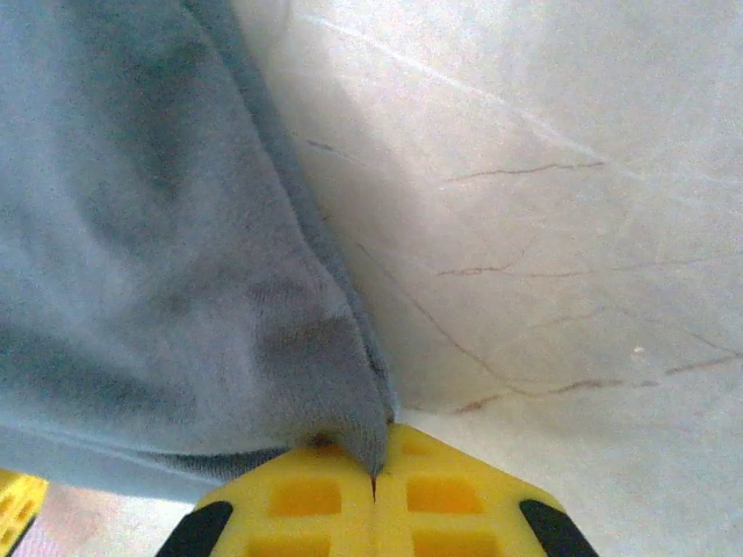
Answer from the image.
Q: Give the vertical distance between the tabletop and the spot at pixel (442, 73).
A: 0.0 inches.
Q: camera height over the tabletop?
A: 2.9 inches.
